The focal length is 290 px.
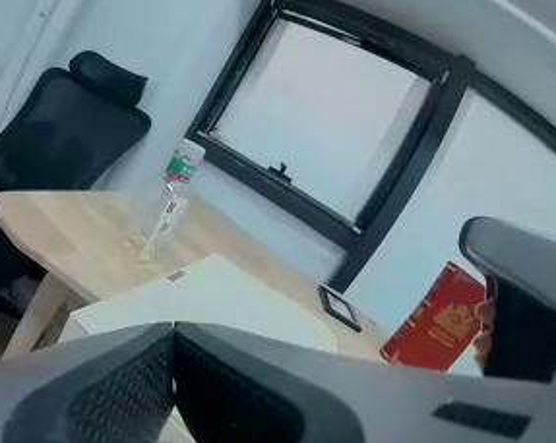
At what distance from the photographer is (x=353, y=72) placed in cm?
123.2

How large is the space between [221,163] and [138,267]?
37.89 inches

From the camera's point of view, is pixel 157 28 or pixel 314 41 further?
pixel 314 41

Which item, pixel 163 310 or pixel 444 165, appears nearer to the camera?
pixel 163 310

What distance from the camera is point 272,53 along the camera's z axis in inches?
49.69

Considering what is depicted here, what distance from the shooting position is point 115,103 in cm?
92.5

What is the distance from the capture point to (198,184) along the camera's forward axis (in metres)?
1.353

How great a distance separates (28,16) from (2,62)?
0.975 feet

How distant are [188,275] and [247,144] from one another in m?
1.053

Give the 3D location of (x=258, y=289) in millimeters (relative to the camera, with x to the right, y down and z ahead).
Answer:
(-28, 108, 474)

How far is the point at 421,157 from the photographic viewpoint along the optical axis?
3.808ft

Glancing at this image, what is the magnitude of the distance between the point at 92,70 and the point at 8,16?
73.8 cm

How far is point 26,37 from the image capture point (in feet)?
2.643

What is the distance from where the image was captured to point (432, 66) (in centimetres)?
114.0

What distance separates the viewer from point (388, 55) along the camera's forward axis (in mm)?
1173

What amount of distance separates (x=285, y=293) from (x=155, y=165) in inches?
32.08

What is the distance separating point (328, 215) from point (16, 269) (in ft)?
3.693

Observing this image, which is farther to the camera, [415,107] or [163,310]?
[415,107]

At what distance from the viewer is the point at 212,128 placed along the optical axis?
1.295 metres

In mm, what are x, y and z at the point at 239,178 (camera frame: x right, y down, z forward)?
(-167, -189, 1303)

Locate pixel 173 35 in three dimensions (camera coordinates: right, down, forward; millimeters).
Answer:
(-381, -758, 987)
